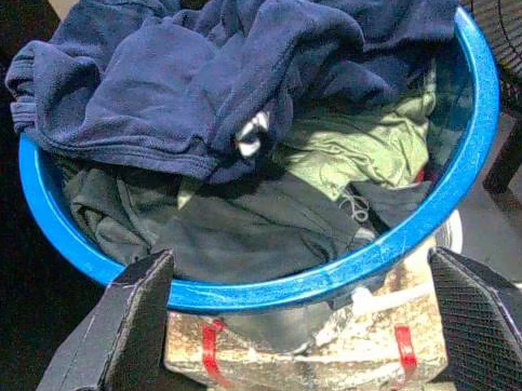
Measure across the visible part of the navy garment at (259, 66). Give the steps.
Physical size ~ 28.7 cm
Endpoints: (11, 66), (424, 66)
Size in the image = 424 - 11 = 413 px
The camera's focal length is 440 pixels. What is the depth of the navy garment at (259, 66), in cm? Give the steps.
Depth = focal length * physical size / size in the image = 440 * 28.7 / 413 = 30.6 cm
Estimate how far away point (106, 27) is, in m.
0.316
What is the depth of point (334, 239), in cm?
28.7
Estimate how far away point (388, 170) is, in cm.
33.4
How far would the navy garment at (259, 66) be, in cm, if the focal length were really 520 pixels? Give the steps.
Depth = focal length * physical size / size in the image = 520 * 28.7 / 413 = 36.1 cm
